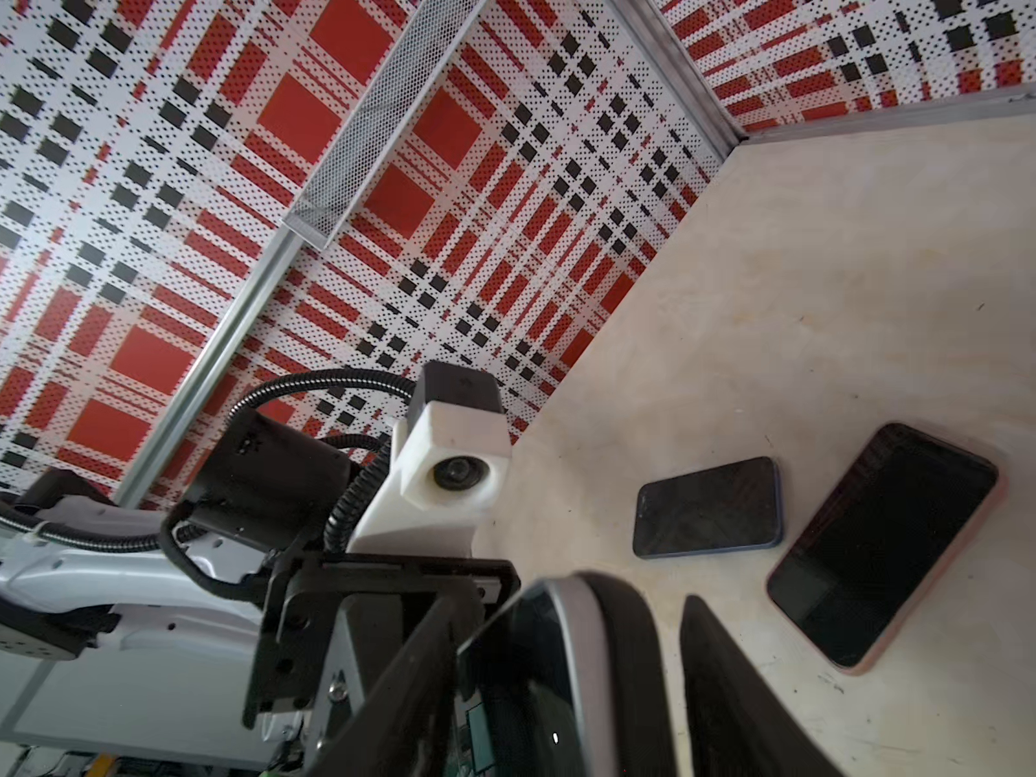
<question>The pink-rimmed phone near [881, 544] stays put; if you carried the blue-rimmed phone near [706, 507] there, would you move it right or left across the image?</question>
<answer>Right</answer>
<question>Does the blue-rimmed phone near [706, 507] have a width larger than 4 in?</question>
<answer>No</answer>
